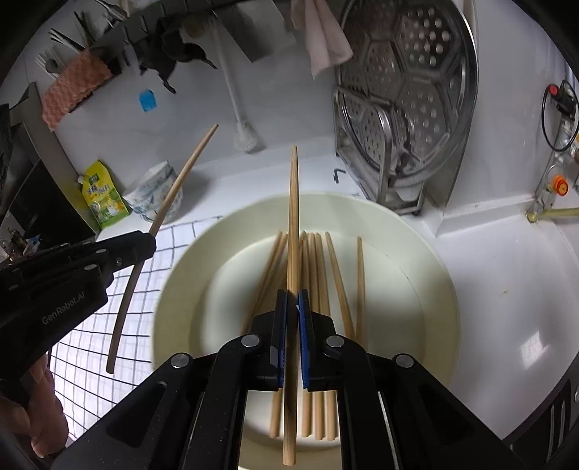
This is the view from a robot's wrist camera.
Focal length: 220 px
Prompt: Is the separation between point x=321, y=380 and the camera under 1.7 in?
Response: Nope

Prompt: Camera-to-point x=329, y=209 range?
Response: 10.5 in

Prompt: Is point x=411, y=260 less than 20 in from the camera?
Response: Yep

